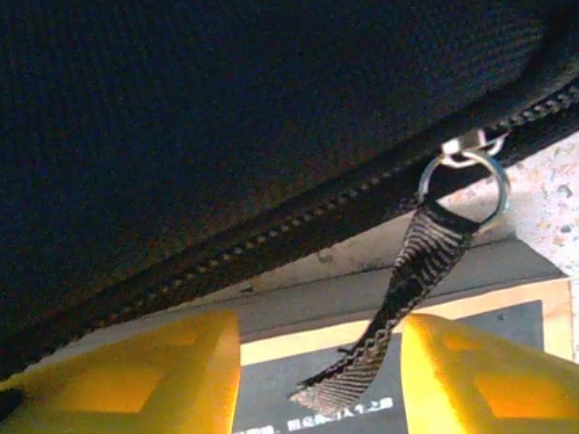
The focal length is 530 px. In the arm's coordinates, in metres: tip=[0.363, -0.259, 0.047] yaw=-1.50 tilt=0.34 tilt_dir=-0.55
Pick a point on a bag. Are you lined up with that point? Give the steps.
Bag: at (377, 2)
Where the gripper would land: (292, 263)
Offset right in the picture ≈ 0.005 m
Offset up in the picture ≈ 0.058 m
Picture right, in the arm's axes = (cos(yaw), sin(yaw)) = (cos(-1.50), sin(-1.50)) = (0.071, -0.997)
Picture up, in the arm's axes = (-sin(yaw), cos(yaw)) = (0.997, 0.071)
Move = offset right × picture right + offset up × picture up = 0.005 × (0.071, -0.997) + 0.058 × (0.997, 0.071) = (0.058, -0.001) m
Target = tip + move = (0.363, -0.259) + (0.058, -0.001) = (0.421, -0.260) m
Distance to move = √(0.058² + (-0.001)²) = 0.058 m
Lined up (within 0.02 m)? 0.058 ≥ 0.02, so no
